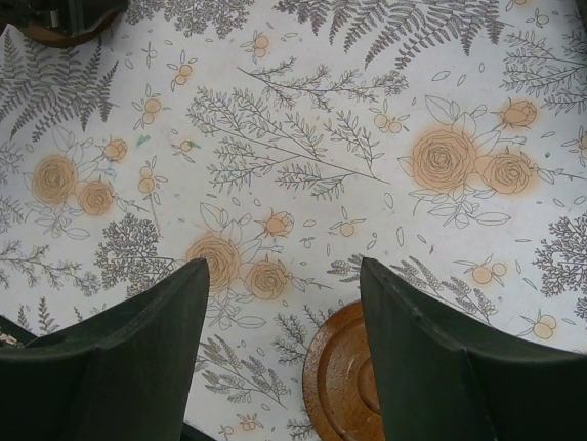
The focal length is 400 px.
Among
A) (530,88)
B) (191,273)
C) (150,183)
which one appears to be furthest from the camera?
(150,183)

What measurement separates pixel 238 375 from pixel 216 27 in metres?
0.253

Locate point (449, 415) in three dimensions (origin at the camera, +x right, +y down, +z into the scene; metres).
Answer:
(0.027, 0.034, 0.069)

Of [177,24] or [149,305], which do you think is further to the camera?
[177,24]

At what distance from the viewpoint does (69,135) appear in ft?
1.021

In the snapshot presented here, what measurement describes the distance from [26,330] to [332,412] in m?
0.239

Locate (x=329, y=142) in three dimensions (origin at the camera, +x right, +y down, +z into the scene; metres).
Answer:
(0.025, -0.054, 0.277)

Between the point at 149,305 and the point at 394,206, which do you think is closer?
the point at 149,305

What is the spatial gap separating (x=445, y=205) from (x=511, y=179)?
0.144 feet

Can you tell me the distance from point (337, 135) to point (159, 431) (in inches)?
8.68

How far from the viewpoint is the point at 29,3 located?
224 mm

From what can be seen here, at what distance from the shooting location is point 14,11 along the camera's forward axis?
0.762 feet

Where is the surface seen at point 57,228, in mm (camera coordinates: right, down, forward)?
(-182, 6, 306)

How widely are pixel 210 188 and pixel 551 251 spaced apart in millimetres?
227

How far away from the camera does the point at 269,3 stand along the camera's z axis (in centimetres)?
29.3

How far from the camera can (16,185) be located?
0.316 meters

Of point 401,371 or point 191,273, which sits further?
point 191,273

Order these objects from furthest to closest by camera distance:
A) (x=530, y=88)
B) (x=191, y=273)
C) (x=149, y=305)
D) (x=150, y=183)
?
1. (x=150, y=183)
2. (x=530, y=88)
3. (x=191, y=273)
4. (x=149, y=305)

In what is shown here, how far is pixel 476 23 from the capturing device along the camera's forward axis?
26.7 centimetres

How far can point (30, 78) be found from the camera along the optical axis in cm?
32.2

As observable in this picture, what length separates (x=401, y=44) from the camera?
0.275m

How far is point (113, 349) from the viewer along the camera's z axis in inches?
2.77

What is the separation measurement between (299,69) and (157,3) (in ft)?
0.422
